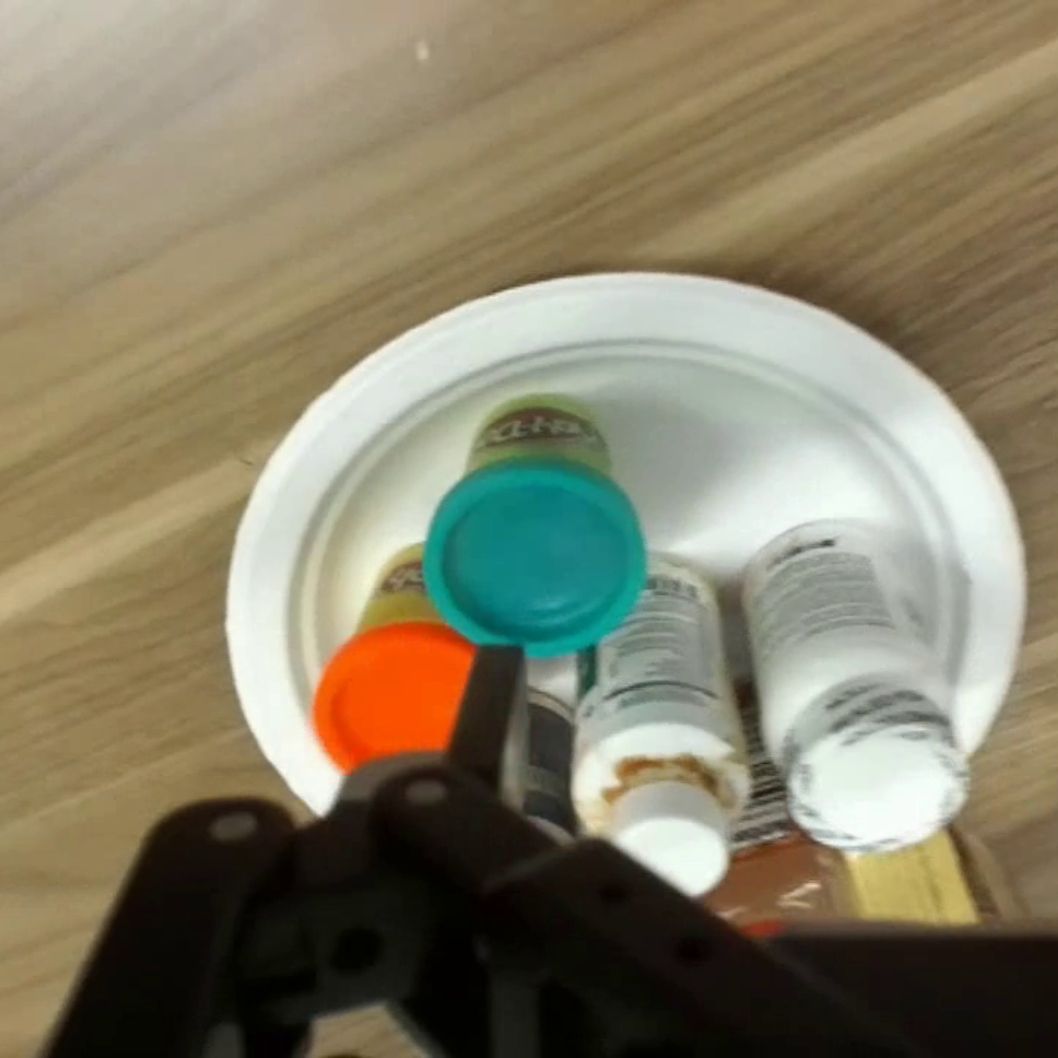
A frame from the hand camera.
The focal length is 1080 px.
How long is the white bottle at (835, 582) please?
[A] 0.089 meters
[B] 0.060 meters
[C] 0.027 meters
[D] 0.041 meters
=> [A]
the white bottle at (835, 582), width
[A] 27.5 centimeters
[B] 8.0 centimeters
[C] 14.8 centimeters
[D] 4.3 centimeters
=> [D]
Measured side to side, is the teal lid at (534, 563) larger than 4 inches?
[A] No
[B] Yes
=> [A]
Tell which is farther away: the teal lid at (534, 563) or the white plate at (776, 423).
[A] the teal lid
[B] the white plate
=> [B]
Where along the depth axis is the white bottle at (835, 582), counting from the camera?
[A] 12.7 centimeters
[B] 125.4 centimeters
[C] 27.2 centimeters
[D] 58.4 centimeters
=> [C]
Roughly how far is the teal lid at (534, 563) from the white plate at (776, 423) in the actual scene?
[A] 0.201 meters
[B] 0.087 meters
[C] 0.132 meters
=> [B]
